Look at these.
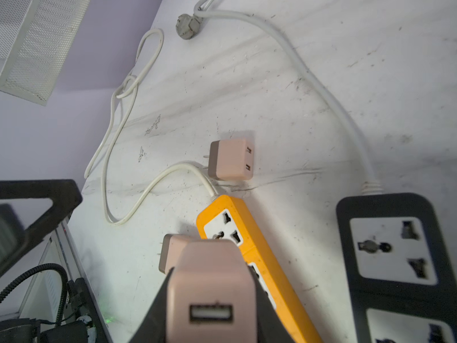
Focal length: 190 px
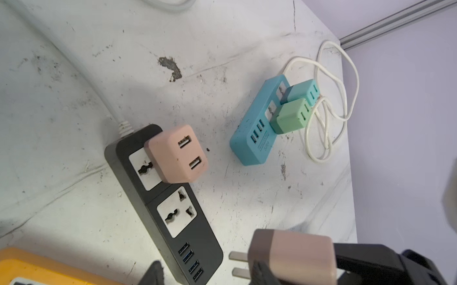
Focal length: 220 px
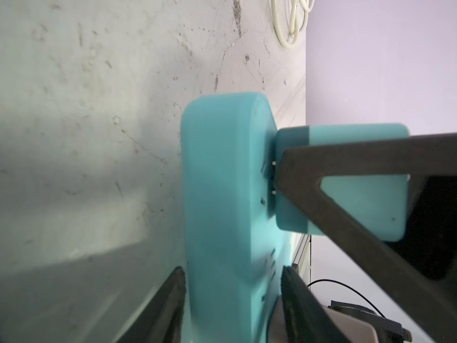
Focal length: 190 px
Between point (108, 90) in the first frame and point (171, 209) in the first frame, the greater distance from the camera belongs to point (108, 90) in the first frame.
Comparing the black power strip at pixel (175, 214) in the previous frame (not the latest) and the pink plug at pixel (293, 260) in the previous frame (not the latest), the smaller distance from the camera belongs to the pink plug.
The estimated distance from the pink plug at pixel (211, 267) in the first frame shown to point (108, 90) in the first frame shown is 55.0 centimeters.
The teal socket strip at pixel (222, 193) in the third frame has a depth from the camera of 7.0 centimeters.
